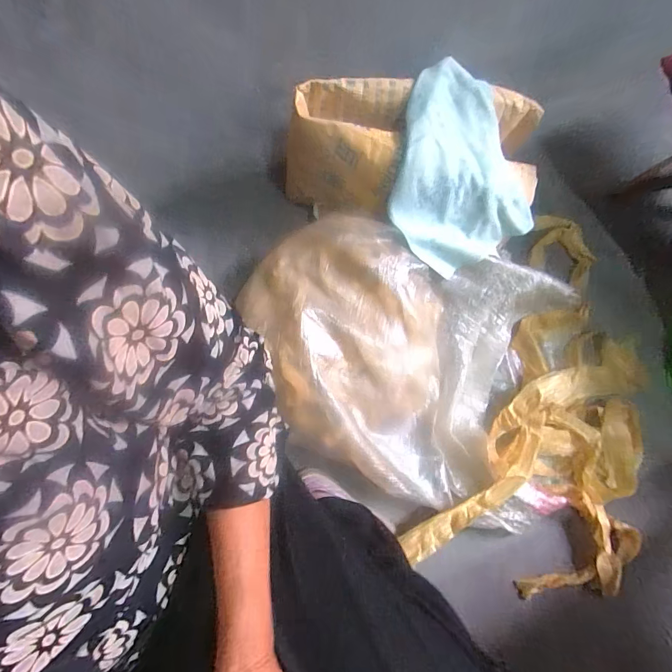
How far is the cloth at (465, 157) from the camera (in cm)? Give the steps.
Endpoints: (448, 57), (448, 278)
Actual span: about 37.5 cm
Apparent span = 278 - 57 = 221 px
Focal length: about 380 px
Distance = focal length * actual span / apparent span = 380 * 37.5 / 221 = 64.5 cm
